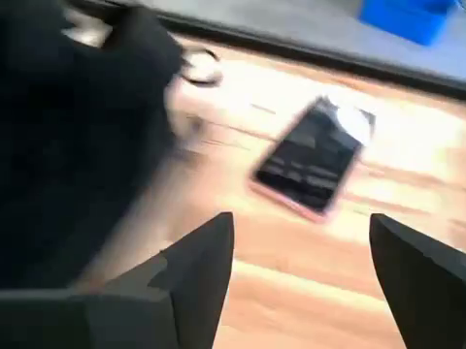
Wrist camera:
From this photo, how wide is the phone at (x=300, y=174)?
About 2.8 inches

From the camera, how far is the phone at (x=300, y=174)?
About 11.1 inches

